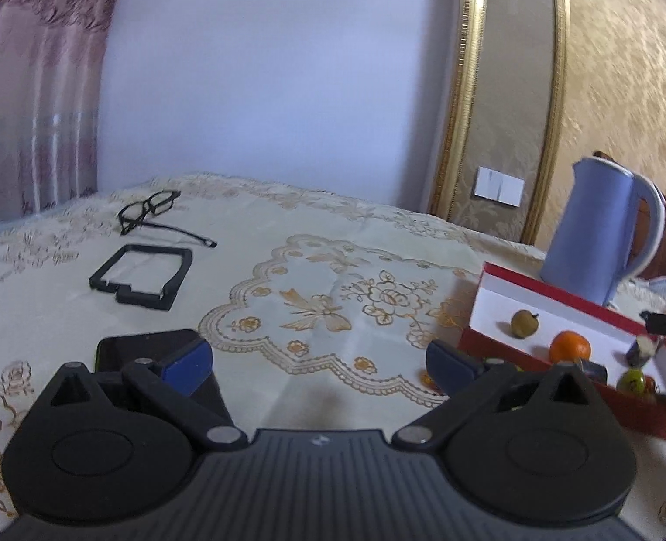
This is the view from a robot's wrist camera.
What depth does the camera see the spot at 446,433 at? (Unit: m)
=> 0.062 meters.
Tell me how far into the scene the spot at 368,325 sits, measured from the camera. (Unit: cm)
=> 28.4 centimeters.
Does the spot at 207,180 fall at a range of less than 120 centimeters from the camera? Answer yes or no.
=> Yes.
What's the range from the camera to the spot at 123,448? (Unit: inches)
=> 1.9 inches.
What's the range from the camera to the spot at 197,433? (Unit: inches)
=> 2.4 inches.
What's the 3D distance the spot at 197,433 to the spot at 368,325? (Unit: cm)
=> 23.2 centimeters.
